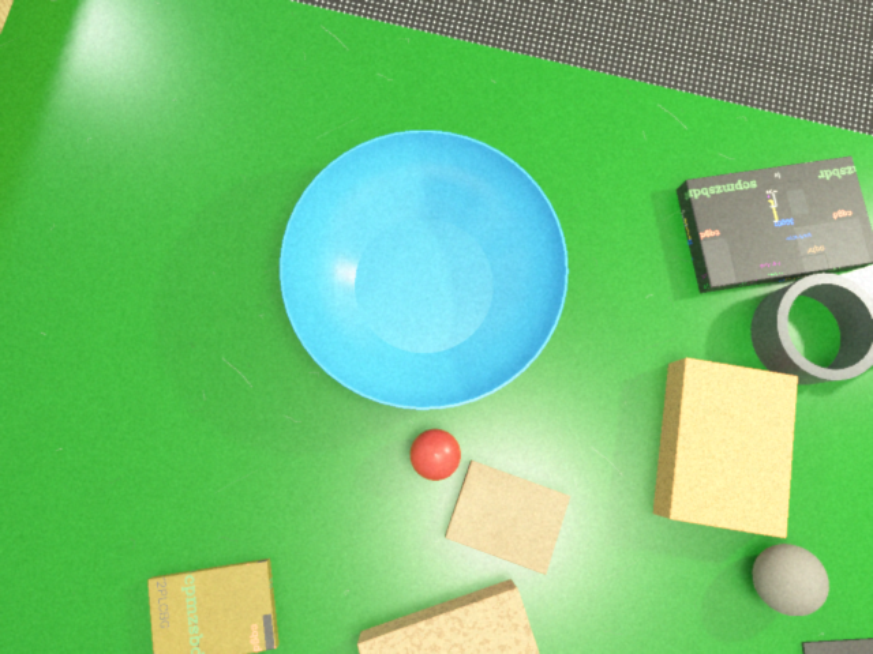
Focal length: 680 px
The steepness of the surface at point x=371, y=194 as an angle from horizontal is 43°.
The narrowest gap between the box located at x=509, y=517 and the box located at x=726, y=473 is 7.8 cm.
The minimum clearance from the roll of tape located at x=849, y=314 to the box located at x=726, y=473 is 0.6 cm.
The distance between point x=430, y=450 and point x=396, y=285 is 15.7 cm.
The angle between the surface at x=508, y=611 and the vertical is 90°.
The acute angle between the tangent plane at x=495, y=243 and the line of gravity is 55°.
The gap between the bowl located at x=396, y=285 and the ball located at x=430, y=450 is 2.8 cm.
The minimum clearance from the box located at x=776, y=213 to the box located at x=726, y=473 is 7.1 cm.
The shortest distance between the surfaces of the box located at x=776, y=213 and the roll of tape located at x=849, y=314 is 0.6 cm.
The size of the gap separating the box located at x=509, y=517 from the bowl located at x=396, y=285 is 6.2 cm.
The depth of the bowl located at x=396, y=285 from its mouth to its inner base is 6.9 cm.
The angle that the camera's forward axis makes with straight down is 10°.
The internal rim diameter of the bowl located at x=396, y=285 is 23.3 cm.
